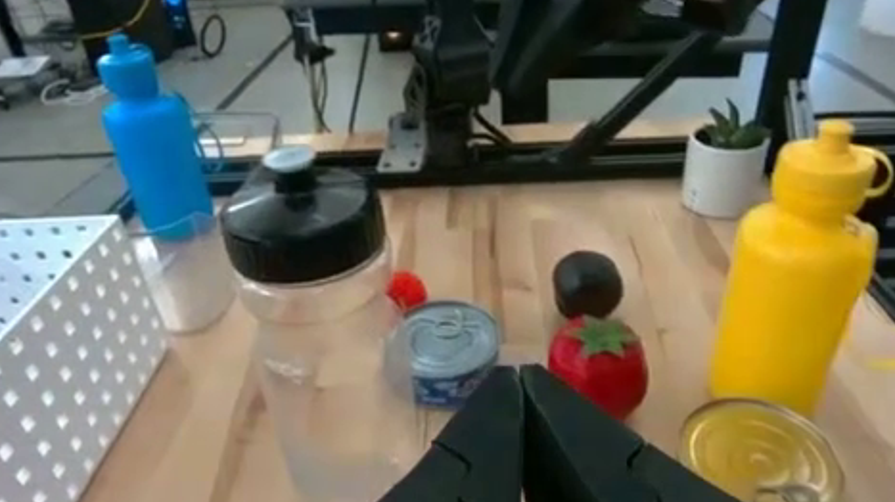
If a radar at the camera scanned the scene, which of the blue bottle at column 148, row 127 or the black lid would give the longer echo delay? The blue bottle
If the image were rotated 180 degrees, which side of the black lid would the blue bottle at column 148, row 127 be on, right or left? Right
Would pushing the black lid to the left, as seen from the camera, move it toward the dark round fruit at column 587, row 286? No
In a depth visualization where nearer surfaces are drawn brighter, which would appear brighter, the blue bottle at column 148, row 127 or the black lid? The black lid
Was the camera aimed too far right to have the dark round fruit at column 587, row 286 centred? No
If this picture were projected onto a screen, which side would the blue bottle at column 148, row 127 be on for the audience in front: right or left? Left
